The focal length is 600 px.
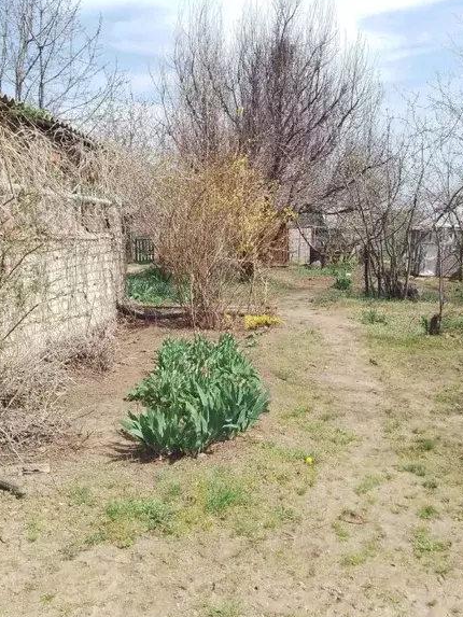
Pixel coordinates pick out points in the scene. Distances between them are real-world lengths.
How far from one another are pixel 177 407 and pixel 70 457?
3.09 ft

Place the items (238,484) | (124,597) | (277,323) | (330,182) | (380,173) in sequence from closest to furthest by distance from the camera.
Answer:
(124,597) < (238,484) < (277,323) < (380,173) < (330,182)

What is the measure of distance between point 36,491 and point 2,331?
1438 mm

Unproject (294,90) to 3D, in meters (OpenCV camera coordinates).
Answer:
(2.21, -7.63, 21.03)

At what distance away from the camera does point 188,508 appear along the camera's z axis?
13.0 ft

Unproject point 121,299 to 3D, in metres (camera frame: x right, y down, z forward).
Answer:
(-2.14, -0.17, 11.59)

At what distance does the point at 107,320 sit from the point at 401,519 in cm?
688

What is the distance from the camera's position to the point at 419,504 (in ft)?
13.6

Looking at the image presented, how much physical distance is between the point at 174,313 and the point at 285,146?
11.1 m

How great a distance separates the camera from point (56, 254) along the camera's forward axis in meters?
7.91

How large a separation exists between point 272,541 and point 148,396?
257 cm

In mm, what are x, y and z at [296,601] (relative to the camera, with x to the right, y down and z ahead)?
(334, 1502, 3045)

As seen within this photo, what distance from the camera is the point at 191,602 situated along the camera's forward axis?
3.03m

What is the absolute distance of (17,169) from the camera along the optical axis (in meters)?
4.85

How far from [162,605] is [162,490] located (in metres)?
1.24

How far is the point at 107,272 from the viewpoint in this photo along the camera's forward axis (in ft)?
34.8

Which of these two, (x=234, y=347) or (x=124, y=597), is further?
(x=234, y=347)

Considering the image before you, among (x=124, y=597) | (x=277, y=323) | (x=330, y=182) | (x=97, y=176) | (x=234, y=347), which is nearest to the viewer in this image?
(x=124, y=597)

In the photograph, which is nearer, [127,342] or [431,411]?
[431,411]

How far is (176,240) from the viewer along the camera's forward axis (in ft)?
33.5

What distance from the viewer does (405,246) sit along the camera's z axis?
15698 mm

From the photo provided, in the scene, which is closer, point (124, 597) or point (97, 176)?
point (124, 597)

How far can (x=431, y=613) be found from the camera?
116 inches
